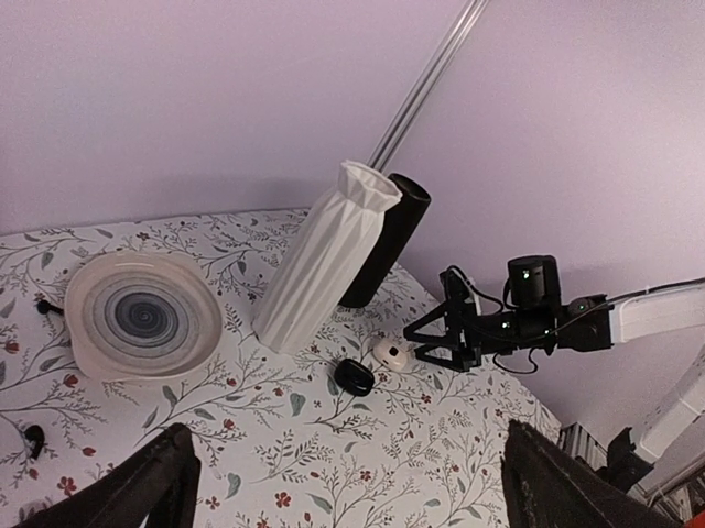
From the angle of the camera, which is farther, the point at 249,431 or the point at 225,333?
the point at 225,333

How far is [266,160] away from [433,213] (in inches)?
15.26

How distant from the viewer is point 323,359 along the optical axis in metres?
0.483

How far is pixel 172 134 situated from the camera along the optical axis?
0.453m

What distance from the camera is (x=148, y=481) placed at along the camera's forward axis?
0.228 feet

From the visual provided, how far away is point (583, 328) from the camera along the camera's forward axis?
412mm

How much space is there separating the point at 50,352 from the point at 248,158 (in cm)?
42.1

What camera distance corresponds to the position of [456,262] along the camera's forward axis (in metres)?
0.794

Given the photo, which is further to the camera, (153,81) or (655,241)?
(655,241)

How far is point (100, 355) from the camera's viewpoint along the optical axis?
0.305 m

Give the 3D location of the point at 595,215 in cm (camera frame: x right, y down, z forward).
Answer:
(46.8, -8.4, 60.6)

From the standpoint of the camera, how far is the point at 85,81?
1.026 ft

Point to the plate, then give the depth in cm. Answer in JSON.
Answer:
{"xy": [204, 331], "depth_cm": 40.6}

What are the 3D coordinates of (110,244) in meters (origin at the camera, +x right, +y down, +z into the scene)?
(-0.320, -0.019, 0.435)

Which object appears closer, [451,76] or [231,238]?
[231,238]

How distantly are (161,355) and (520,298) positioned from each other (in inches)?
16.88

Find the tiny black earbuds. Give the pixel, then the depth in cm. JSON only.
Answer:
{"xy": [44, 309], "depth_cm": 30.6}

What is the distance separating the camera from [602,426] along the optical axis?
0.630 metres

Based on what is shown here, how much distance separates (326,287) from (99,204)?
1.106 feet
